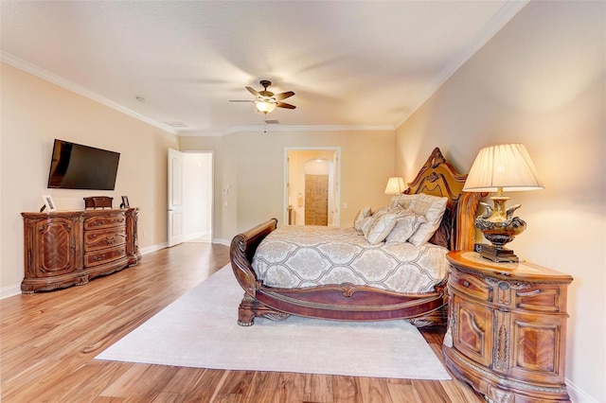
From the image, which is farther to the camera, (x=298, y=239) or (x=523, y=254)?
(x=298, y=239)

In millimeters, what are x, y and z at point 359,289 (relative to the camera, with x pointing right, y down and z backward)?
(517, 812, -2312)

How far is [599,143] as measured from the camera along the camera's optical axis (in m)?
1.38

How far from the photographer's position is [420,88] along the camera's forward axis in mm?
3572

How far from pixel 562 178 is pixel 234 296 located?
316 cm

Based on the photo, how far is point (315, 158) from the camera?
830 cm

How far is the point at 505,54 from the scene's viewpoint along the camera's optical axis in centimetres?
210

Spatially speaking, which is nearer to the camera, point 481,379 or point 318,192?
point 481,379

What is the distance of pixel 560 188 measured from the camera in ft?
5.30

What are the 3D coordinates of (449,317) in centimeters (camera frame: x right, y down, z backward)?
(107, 85, -185)

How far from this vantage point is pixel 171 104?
14.3 ft

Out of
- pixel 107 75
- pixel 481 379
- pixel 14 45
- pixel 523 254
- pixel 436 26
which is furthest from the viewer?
pixel 107 75

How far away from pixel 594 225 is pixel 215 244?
6.21 m

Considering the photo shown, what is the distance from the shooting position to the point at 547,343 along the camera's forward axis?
140 centimetres

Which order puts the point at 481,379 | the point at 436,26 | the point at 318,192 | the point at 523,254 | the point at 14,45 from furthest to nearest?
the point at 318,192, the point at 14,45, the point at 436,26, the point at 523,254, the point at 481,379

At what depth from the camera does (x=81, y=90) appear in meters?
3.78

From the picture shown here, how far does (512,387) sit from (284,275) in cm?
171

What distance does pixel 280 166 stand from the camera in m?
5.70

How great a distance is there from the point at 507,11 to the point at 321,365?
122 inches

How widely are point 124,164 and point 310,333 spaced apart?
4.58m

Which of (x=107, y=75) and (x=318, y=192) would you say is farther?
(x=318, y=192)

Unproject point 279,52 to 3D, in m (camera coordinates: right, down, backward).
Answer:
(-0.25, -1.61, -2.73)

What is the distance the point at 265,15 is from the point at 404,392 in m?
3.03
